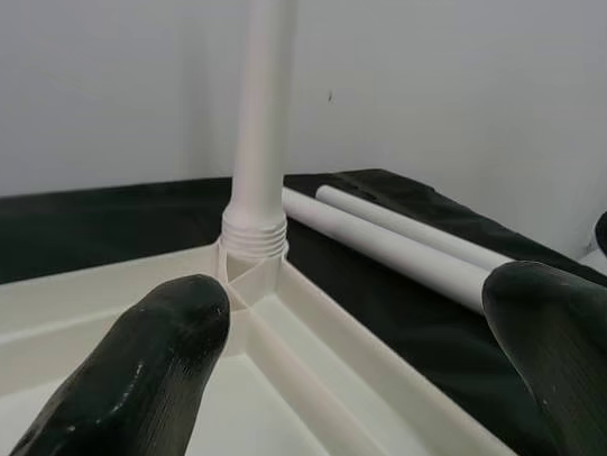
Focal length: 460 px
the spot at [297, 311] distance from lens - 32.9 centimeters
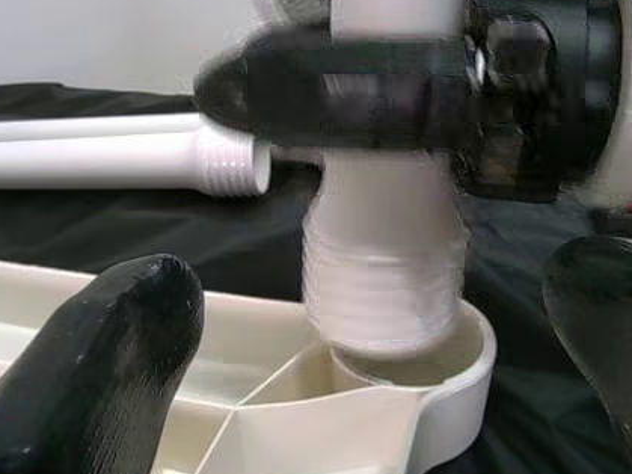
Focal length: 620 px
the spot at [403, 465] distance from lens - 18.1 centimeters
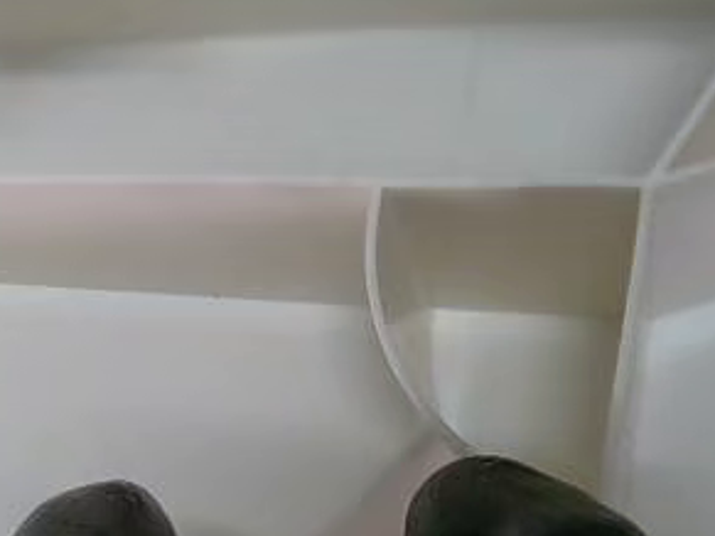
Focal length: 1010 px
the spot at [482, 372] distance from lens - 14.2 centimeters
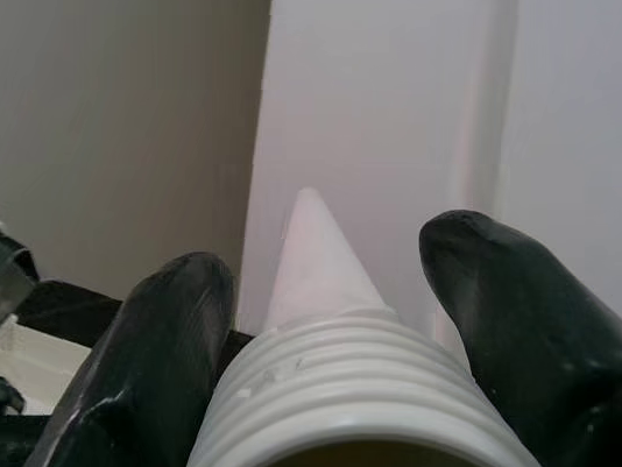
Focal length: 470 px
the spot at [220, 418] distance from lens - 6.4 centimeters
